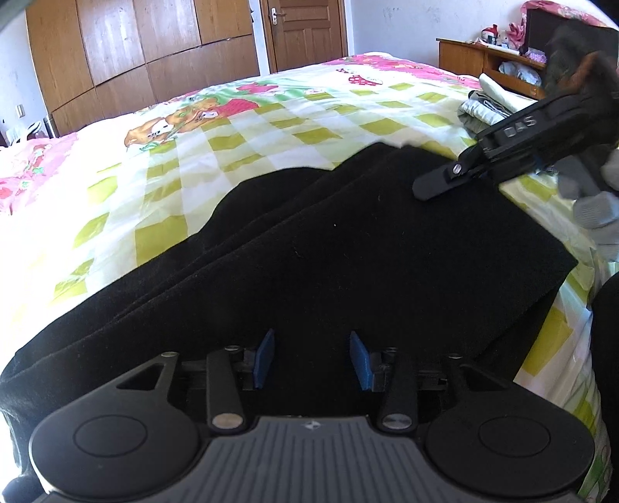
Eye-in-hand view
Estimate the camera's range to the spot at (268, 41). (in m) 2.146 meters.
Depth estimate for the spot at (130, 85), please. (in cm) 147.5 centimeters.
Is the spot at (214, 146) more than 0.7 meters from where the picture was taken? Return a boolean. False
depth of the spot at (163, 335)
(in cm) 14.2 centimeters.
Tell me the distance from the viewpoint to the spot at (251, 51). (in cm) 174.6 centimeters.
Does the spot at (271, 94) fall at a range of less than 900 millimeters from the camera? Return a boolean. True
